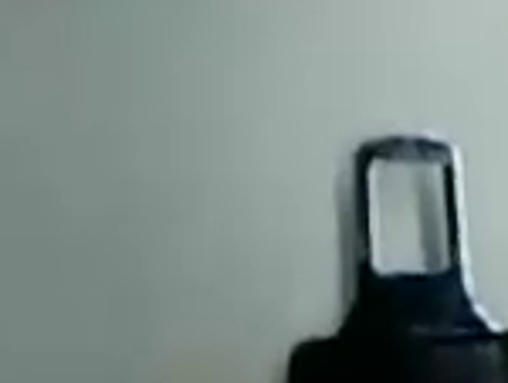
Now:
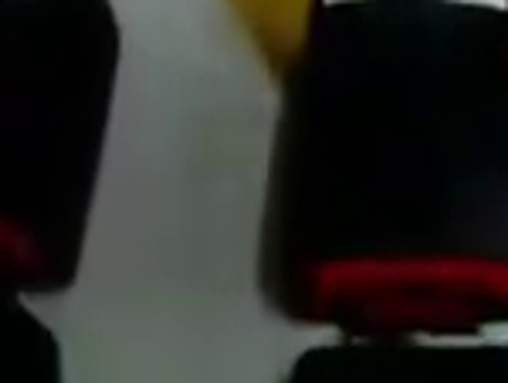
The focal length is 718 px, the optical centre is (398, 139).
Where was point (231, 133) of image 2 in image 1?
out of view
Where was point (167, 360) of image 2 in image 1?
out of view
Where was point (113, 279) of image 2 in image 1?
out of view
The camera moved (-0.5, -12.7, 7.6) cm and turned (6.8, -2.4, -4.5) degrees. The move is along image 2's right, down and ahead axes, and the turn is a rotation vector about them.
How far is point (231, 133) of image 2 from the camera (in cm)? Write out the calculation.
Same point in image 1: out of view, so can't triangulate
Depth ~ 18.5 cm
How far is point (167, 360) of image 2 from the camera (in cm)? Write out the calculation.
Same point in image 1: out of view, so can't triangulate
Depth ~ 15.2 cm
